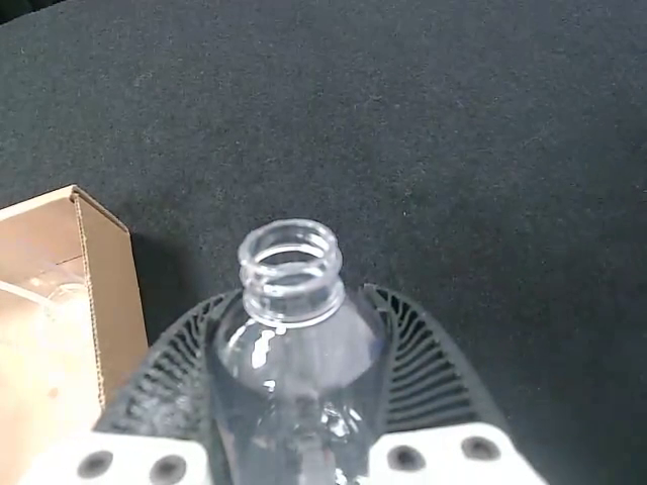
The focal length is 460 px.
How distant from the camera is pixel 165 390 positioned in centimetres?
11.0

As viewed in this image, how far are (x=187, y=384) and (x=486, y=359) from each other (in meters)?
0.143

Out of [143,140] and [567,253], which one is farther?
[143,140]

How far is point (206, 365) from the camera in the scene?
4.76 inches

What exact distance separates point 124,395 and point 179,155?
0.196 meters

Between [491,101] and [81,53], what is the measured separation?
281 mm

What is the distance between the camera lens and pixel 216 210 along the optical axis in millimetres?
259

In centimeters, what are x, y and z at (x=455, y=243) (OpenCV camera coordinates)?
(6.8, 0.2, 22.8)

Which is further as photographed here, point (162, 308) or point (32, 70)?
point (32, 70)

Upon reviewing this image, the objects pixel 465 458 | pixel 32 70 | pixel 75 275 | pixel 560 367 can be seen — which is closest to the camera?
pixel 465 458

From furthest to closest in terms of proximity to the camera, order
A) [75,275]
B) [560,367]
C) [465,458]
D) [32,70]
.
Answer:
[32,70] > [75,275] > [560,367] > [465,458]

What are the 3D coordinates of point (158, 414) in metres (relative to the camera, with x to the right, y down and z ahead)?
(-0.036, 0.039, 0.103)

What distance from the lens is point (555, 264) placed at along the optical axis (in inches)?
8.51

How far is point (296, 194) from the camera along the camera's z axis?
255mm

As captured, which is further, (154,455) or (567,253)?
(567,253)

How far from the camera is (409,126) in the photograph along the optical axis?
0.848 ft

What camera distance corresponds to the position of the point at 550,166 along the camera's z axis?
0.235 meters

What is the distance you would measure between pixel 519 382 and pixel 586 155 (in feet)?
0.395

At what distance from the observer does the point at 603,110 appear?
0.793 feet

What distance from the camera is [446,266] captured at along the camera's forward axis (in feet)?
0.737

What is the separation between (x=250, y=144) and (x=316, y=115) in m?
0.043

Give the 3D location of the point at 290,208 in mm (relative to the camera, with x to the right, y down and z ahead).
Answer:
(-15, -17, 253)

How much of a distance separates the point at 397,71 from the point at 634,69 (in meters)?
0.128
